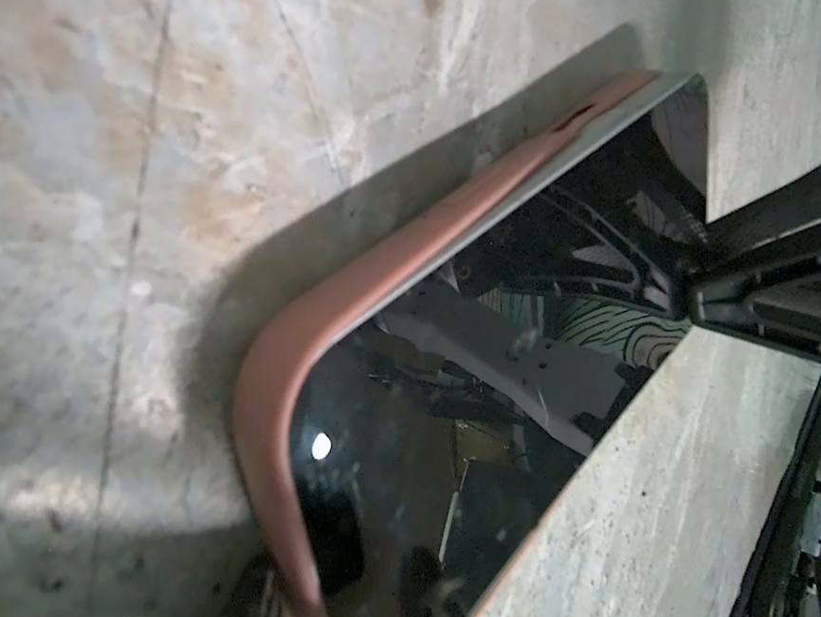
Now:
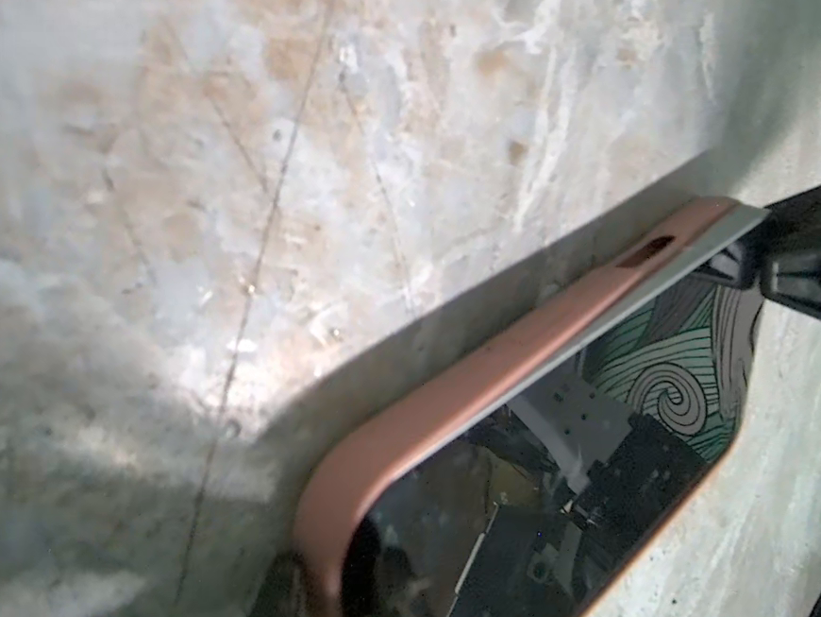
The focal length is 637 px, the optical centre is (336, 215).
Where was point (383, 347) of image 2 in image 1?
[310, 209]
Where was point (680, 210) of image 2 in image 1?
[607, 83]
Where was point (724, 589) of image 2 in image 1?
[690, 481]
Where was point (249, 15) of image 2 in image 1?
out of view
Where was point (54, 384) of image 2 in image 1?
out of view
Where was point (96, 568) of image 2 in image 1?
out of view
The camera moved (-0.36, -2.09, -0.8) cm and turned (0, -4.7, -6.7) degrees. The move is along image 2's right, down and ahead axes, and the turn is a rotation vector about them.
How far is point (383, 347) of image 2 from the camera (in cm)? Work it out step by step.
Match in image 1: (310, 209)
Lens distortion: small, but non-square pixels can throw off triangulation
Estimated depth ≈ 10.4 cm
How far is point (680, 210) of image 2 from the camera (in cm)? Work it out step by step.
Match in image 1: (607, 83)
Lens distortion: small, but non-square pixels can throw off triangulation
Estimated depth ≈ 16.2 cm
